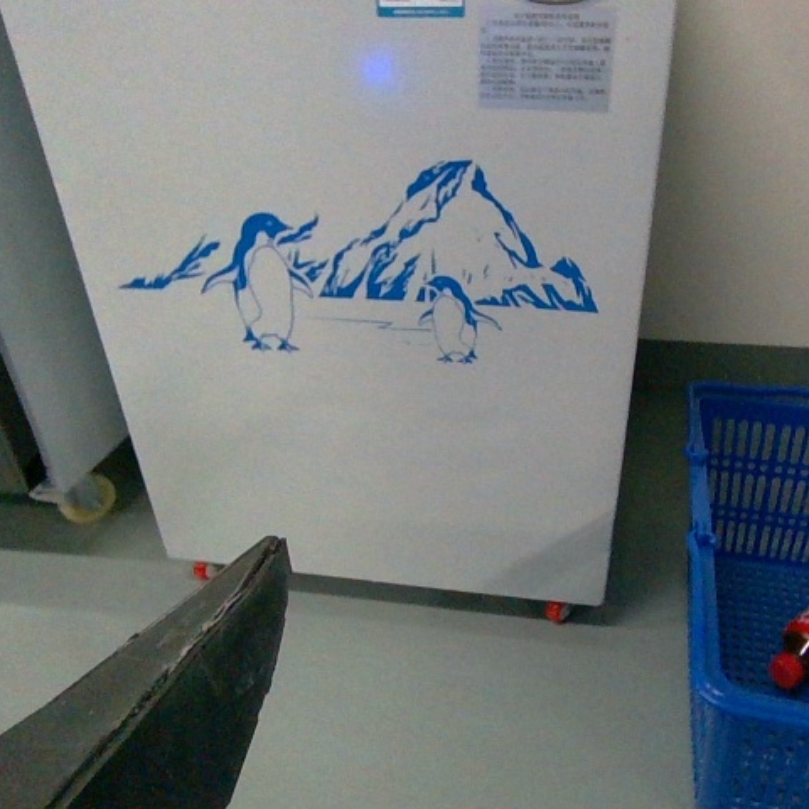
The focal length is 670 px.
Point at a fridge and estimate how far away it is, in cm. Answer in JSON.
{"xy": [359, 219], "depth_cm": 57.6}
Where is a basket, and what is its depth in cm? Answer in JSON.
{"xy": [801, 472], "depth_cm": 83.8}
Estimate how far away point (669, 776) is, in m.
0.656
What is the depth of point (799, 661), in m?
0.690
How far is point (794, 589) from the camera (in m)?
0.833
